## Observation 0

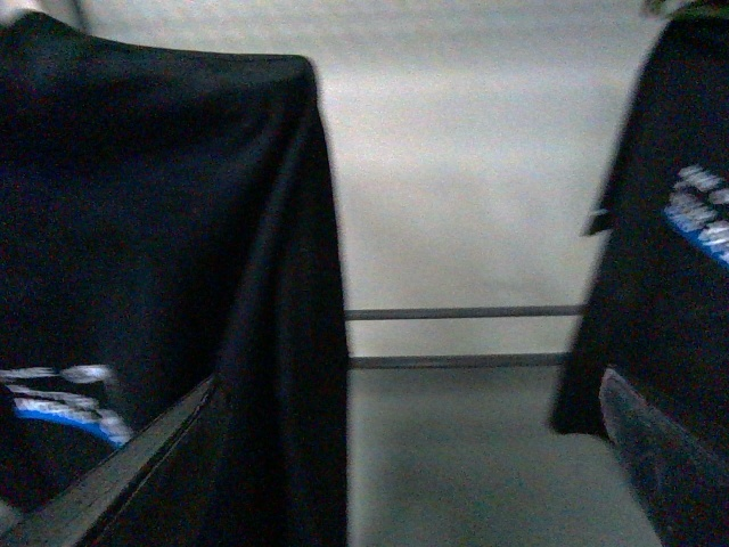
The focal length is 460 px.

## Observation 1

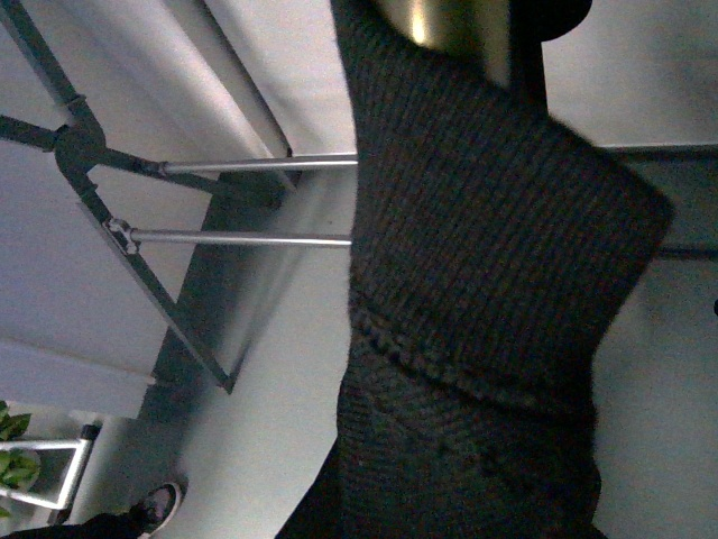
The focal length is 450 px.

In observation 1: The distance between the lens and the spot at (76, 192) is 803 mm.
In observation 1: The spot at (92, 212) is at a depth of 831 mm.
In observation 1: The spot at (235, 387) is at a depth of 1251 mm.
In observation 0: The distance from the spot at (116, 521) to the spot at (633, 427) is 91 mm.
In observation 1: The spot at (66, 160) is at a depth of 786 mm.
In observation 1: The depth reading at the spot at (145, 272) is 954 mm.
